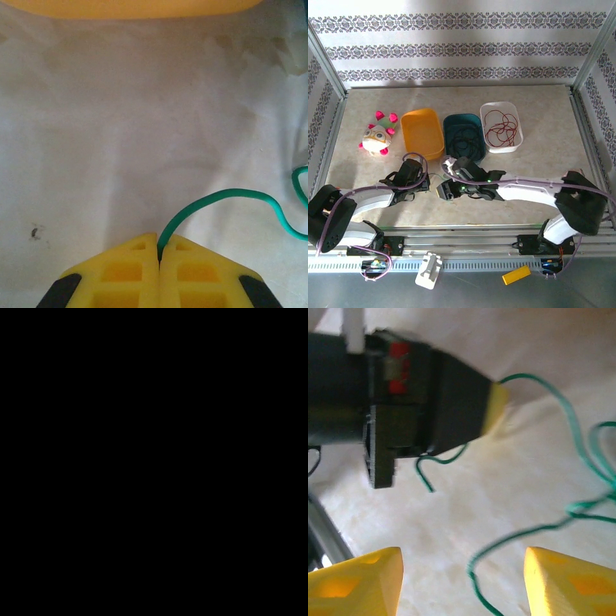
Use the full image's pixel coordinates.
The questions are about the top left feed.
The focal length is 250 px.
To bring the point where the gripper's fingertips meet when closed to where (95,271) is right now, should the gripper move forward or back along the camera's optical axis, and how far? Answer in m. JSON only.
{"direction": "back", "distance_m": 0.027}

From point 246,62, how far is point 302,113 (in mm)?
43

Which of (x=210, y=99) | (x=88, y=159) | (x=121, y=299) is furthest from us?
(x=210, y=99)

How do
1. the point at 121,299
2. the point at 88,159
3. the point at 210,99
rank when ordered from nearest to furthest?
the point at 121,299
the point at 88,159
the point at 210,99

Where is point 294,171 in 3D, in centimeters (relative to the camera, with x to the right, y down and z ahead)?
(7.1, 0.9, 12.6)

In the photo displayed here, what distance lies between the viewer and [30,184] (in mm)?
83

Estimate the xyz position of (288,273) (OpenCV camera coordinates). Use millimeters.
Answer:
(64, 57, 118)

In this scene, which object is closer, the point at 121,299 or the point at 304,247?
the point at 121,299

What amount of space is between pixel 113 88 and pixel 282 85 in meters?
0.09

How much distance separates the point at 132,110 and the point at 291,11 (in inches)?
4.39

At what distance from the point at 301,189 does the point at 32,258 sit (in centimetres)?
12.2

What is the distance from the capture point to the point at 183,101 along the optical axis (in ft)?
0.35

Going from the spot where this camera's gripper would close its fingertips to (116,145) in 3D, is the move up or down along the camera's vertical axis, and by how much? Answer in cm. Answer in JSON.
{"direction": "up", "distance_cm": 3.8}

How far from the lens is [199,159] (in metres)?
0.11

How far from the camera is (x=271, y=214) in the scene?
118 millimetres

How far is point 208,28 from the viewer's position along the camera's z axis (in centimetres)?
11.6

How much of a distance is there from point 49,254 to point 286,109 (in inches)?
4.97

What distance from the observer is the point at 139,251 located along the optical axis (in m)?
0.08

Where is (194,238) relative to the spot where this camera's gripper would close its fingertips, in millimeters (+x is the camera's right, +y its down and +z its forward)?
(14, -1, 9)

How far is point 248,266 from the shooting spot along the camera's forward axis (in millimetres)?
111

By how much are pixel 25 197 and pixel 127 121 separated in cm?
4.4

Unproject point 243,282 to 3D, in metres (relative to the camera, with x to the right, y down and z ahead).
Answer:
(0.022, 0.031, 0.061)

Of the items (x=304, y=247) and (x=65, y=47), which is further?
(x=304, y=247)

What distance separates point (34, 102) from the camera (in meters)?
0.09

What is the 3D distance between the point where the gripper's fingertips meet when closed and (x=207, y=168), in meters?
0.04

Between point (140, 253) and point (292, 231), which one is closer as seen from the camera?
point (140, 253)

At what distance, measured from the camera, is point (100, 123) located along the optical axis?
3.67 inches
